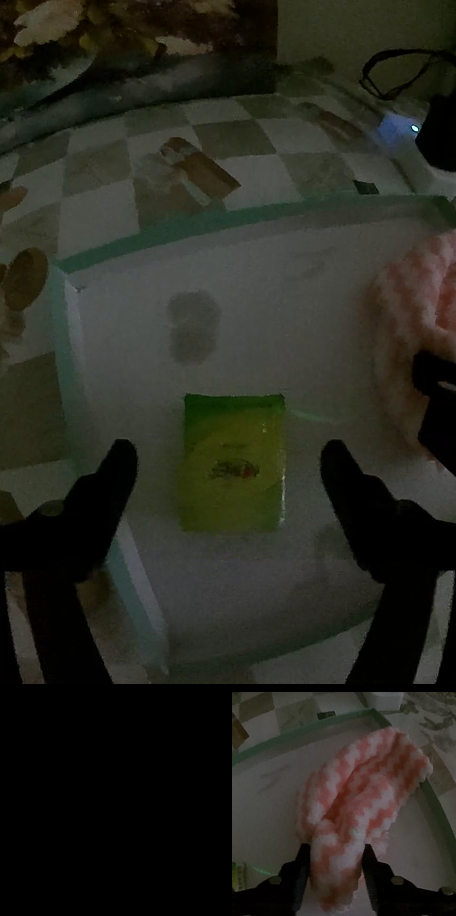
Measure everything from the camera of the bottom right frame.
Where along the depth axis is the pink-and-white fluffy cloth located at [356, 797], counting from the camera?
Options: 21.4 centimetres | 13.7 centimetres | 33.4 centimetres | 8.8 centimetres
Answer: 13.7 centimetres
the pink-and-white fluffy cloth located at [356, 797], width
Options: 16.7 centimetres | 11.9 centimetres | 8.5 centimetres
Answer: 8.5 centimetres
What's the camera depth reading for the white block located at [385, 699]?
Options: 18.8 centimetres | 9.0 centimetres
Answer: 18.8 centimetres
